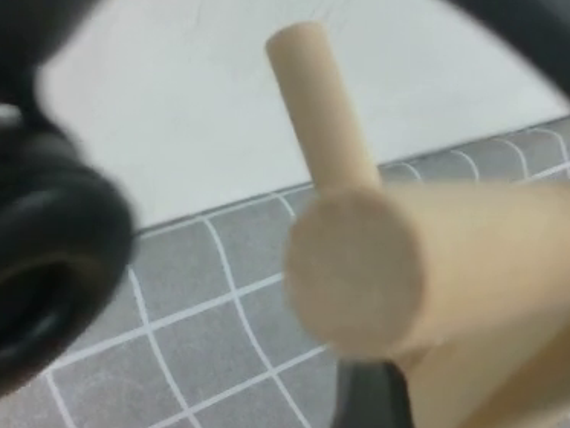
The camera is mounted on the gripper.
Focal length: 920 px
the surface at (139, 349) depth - 37 cm
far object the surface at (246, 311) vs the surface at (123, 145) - the surface at (246, 311)
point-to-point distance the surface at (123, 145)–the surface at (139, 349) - 8 cm
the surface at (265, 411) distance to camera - 38 cm
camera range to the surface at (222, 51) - 33 cm
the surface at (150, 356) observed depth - 37 cm
